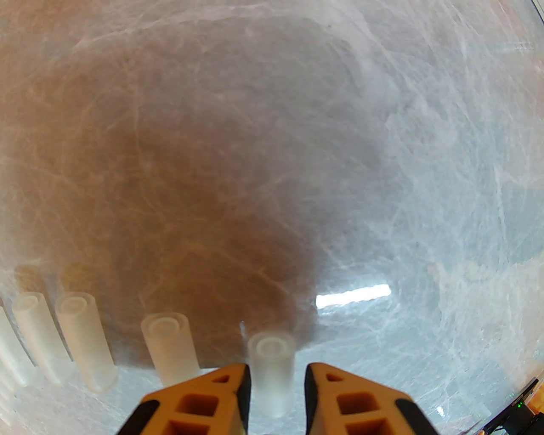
**In three-dimensional space, how far apart are pixel x=357, y=222 and the pale translucent pen cap at x=273, y=361? [m]**
About 0.054 m.

**In three-dimensional space, how far apart are pixel x=447, y=292 and pixel x=116, y=389? [m]**
About 0.152 m.

**In three-dimensional space, how far apart are pixel x=281, y=424 and pixel x=355, y=67? [m]**
About 0.153 m.

**In three-dimensional space, how far apart are pixel x=213, y=203 and pixel x=419, y=29? [m]**
About 0.093 m.

**At what distance from the camera does the pale translucent pen cap at x=273, y=361 appear? [m]**
0.090 m or so.

**Please tell me whether pixel x=447, y=292 or pixel x=357, y=222 is farther from the camera.**
My answer is pixel x=447, y=292.

**Pixel x=281, y=424 further away than pixel x=116, y=389? (Y/N)**
Y

